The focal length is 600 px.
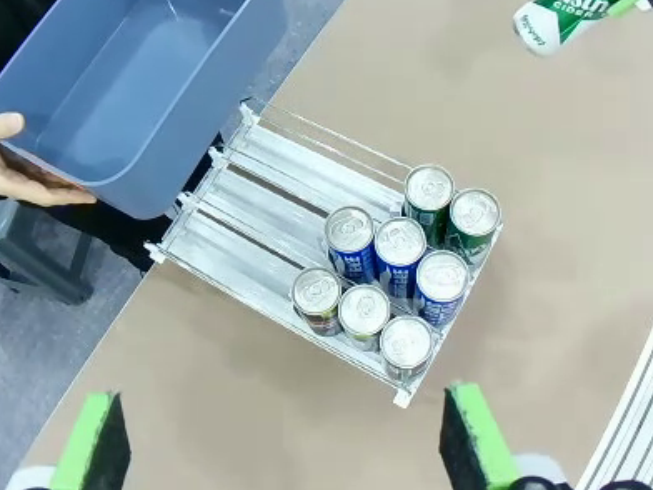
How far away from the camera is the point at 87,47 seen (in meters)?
0.58

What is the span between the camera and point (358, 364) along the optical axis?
691 millimetres

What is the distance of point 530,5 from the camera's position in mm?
480

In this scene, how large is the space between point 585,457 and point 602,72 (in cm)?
52.6

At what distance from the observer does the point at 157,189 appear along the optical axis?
0.52 metres

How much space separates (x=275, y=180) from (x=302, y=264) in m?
0.12

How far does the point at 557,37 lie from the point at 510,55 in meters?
0.35

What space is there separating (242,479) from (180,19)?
53.3 centimetres

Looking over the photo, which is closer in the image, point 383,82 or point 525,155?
point 525,155

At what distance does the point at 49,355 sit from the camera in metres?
1.69

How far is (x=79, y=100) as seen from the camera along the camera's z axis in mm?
588

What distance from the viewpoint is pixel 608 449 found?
746mm

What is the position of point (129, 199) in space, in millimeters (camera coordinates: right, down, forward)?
(-169, -39, 495)

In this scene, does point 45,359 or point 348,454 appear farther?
point 45,359

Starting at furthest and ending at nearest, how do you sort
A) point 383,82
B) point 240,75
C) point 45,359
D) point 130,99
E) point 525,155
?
point 45,359
point 383,82
point 525,155
point 130,99
point 240,75

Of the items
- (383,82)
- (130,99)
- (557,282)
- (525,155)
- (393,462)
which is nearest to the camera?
(130,99)

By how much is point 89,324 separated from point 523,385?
141.1 cm

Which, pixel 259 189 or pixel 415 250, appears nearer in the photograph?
pixel 415 250

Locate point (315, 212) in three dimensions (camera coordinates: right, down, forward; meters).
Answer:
(-0.014, -0.041, 0.766)

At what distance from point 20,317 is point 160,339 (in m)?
1.26

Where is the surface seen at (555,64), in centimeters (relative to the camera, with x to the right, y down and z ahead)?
(33.4, -25.5, 79.6)

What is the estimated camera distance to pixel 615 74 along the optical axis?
2.563 ft

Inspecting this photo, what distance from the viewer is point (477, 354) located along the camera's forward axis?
2.252 feet
